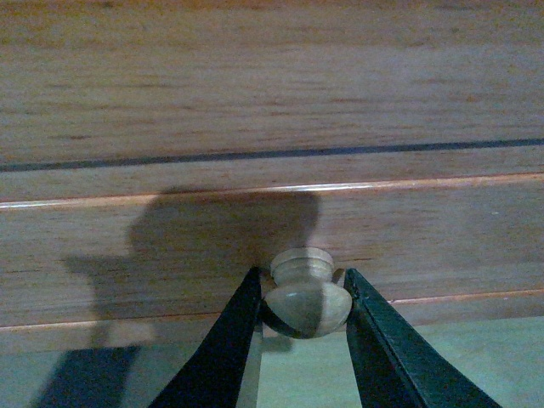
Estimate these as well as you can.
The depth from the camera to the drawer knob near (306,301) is 83 mm.
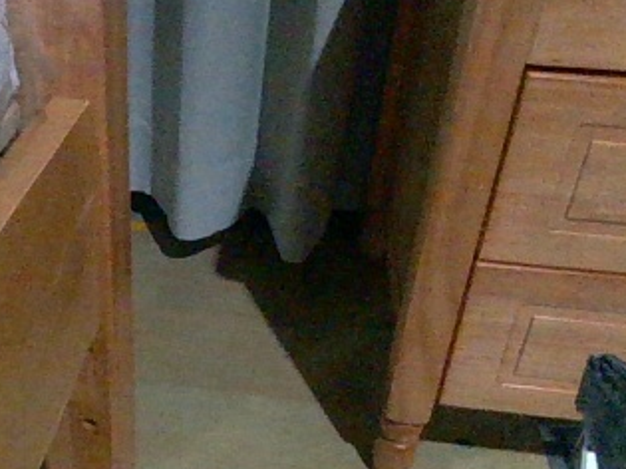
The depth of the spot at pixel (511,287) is 577 mm.
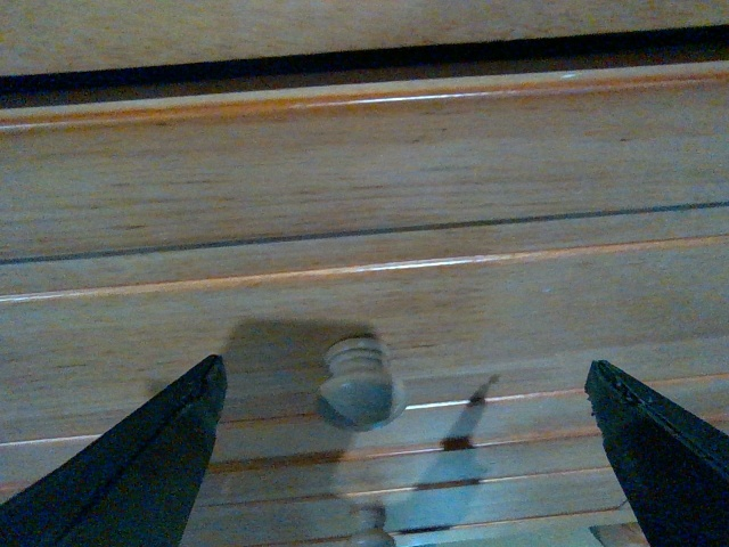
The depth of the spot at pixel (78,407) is 125 mm.
